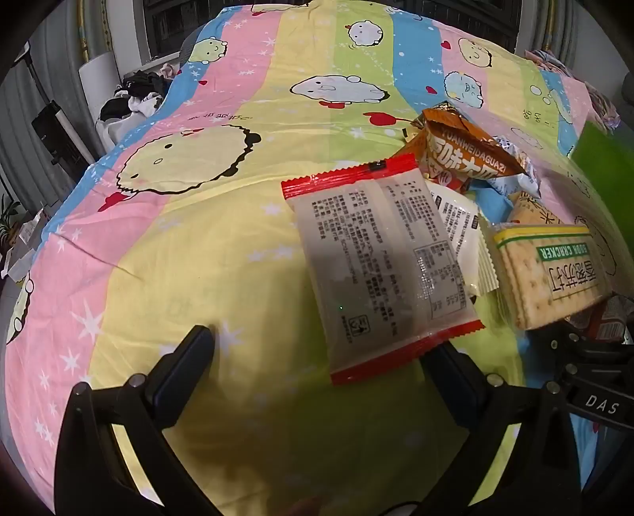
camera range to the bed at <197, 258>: 0.127 meters
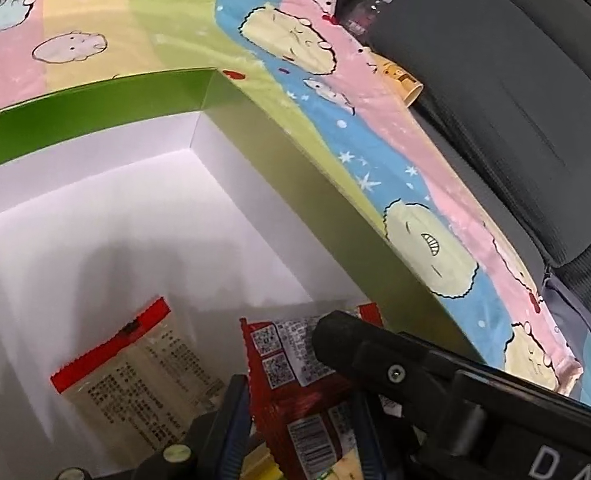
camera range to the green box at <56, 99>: 0.149 meters
